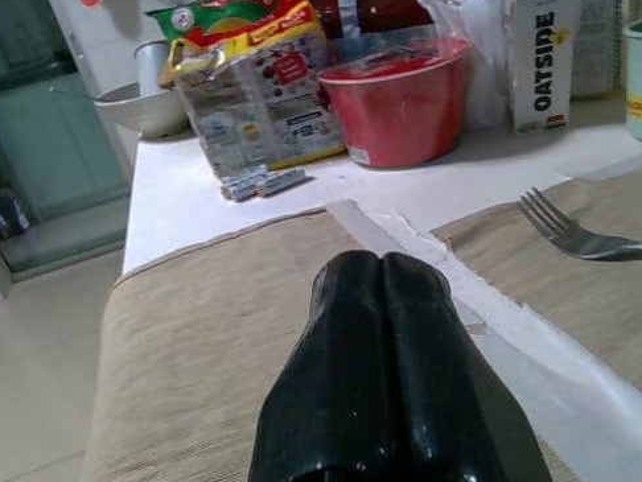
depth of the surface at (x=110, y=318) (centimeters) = 35.5
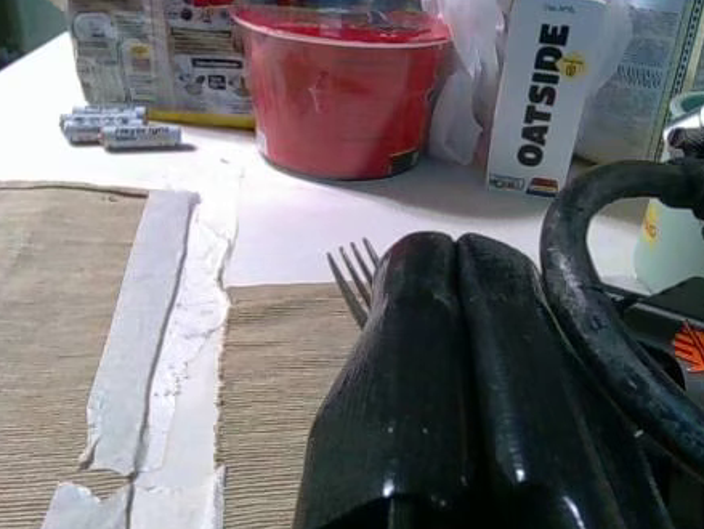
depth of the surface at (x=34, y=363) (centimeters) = 23.0
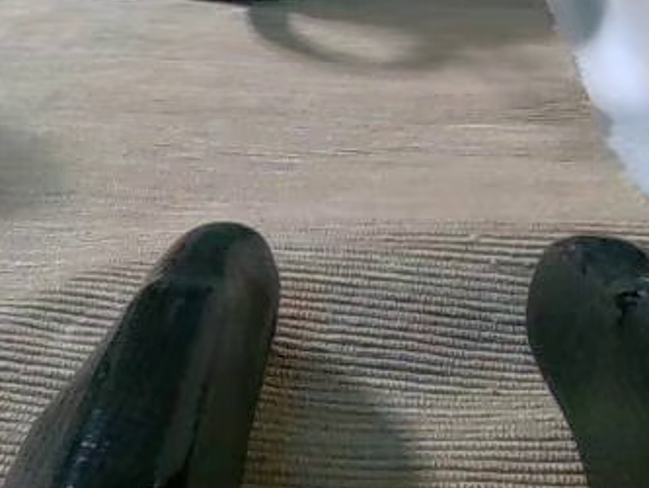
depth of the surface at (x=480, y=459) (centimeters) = 9.2
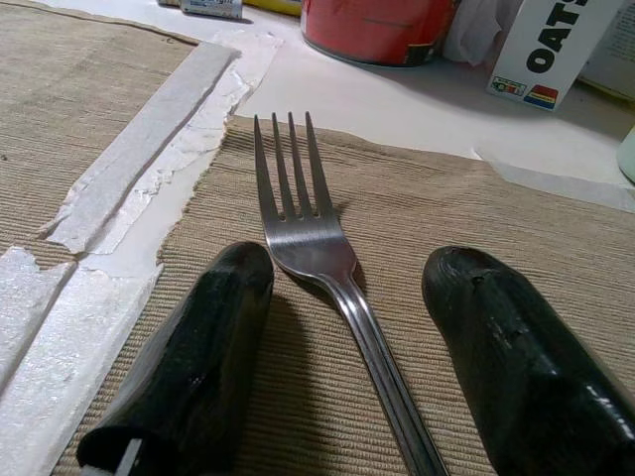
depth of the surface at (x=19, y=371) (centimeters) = 8.8
